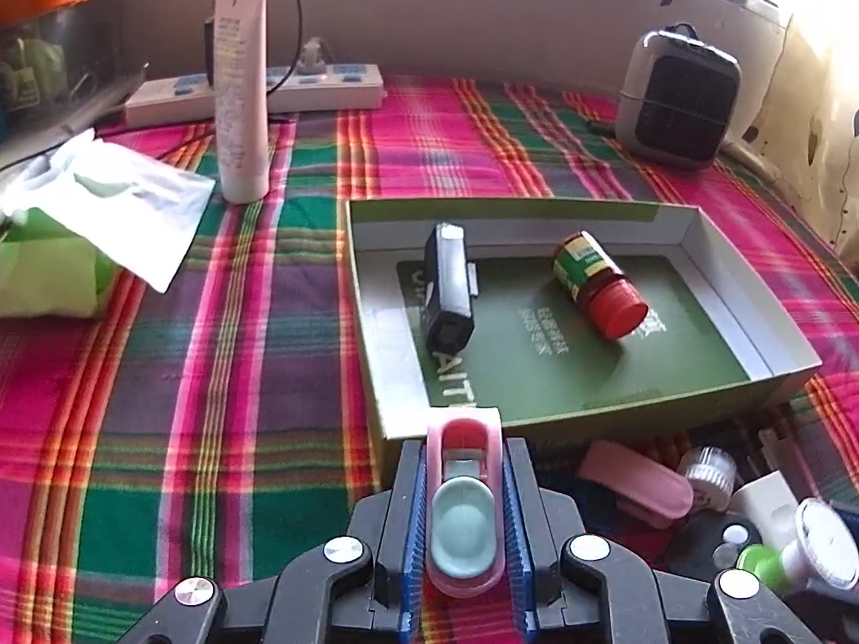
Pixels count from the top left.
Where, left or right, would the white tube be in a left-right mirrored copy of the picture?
right

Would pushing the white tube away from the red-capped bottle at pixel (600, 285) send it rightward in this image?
no

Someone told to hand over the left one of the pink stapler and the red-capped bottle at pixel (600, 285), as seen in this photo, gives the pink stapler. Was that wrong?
no

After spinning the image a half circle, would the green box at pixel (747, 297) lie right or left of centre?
left

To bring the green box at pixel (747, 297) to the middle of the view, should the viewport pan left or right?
right

